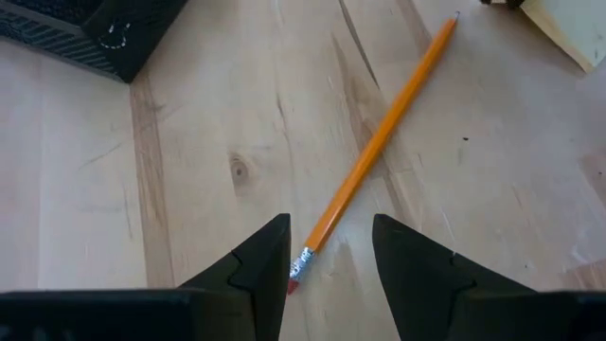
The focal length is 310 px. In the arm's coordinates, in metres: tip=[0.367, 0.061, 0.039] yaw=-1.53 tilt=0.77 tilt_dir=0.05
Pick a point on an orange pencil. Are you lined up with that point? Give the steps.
Orange pencil: pixel (335, 209)
Where the gripper would land if lowered straight down: (329, 244)
Gap right in the picture ≈ 0.004 m
Gap up in the picture ≈ 0.015 m
Picture right, in the arm's axes = (cos(yaw), sin(yaw)) = (cos(-1.53), sin(-1.53)) = (0.041, -0.999)
Picture up, in the arm's axes = (-sin(yaw), cos(yaw)) = (0.999, 0.041)
Move = gap right · picture right + gap up · picture up = 0.004 · (0.041, -0.999) + 0.015 · (0.999, 0.041) = (0.015, -0.003) m
New position = tip + move = (0.367, 0.061) + (0.015, -0.003) = (0.382, 0.058) m
Distance to move = √(0.015² + (-0.003)²) = 0.015 m
Lined up (within 0.02 m)? 0.015 < 0.02, so yes
